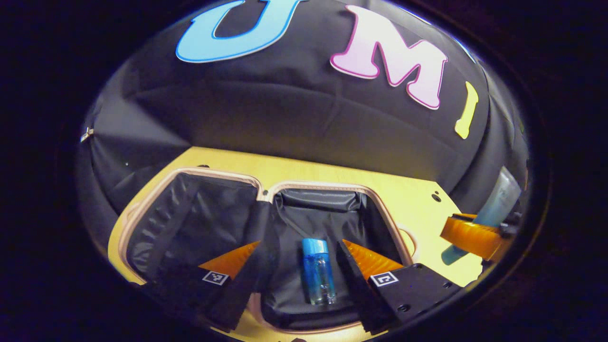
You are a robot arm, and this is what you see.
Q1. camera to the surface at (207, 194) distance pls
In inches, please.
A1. 9.8 inches

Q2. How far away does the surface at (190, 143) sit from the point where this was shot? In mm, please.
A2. 420 millimetres

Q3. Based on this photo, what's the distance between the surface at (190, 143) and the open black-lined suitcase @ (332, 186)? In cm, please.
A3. 49.6 centimetres

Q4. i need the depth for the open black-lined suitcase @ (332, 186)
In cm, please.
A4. 30.8 centimetres

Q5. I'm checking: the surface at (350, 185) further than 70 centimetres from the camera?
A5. no

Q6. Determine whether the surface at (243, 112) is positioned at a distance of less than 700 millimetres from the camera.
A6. yes

